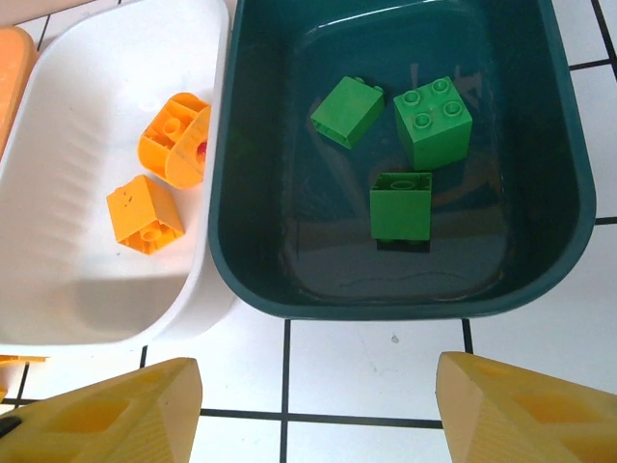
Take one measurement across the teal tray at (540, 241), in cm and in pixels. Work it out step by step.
True size ≈ 16.5 cm
Edge pixels: (216, 160), (588, 160)
Apparent size = 588 - 216 = 372 px
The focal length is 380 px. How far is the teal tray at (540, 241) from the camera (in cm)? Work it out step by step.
Depth = focal length * true size / apparent size = 380 * 16.5 / 372 = 16.9 cm
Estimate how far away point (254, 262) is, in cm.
20.4
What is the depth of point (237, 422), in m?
0.217
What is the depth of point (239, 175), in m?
0.210
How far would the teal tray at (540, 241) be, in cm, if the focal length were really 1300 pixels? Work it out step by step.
Depth = focal length * true size / apparent size = 1300 * 16.5 / 372 = 57.7 cm
